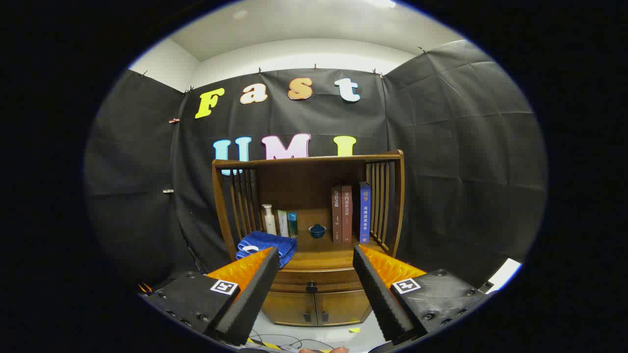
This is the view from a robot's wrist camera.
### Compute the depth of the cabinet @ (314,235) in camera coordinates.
0.681 metres

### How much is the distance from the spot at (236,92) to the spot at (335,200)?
1.287 metres

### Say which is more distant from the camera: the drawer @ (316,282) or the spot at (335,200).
The spot at (335,200)

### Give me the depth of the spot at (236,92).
1.021 metres

